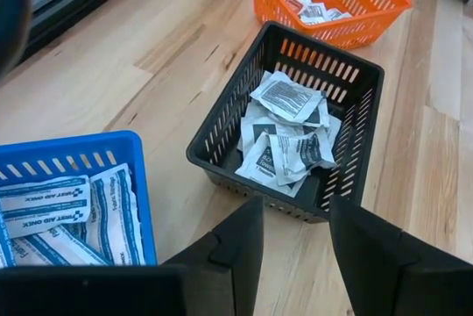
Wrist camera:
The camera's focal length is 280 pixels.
What is the projected distance from the fingertips to the black basket at 284,132 along the approach direction?
A) 0.147 meters
B) 0.091 meters
A) 0.147 meters
In which direction and by how much should the end effector translate sideways to align with the blue basket at 70,206?
A) right 0.133 meters
B) left 0.133 meters
B) left 0.133 meters
What is the forward (approach-axis) distance from the jaw tips to the blue basket at 70,206?
A) 0.100 meters
B) 0.054 meters
C) 0.029 meters
B) 0.054 meters
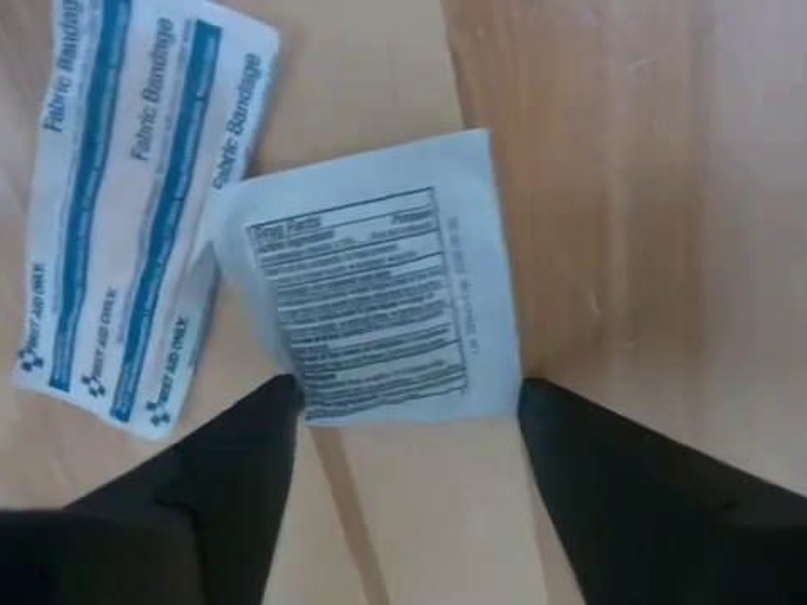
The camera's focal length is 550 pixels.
In which direction and by how much should the end effector translate sideways to align with the small square white packet? Report lengths in m.
left 0.008 meters
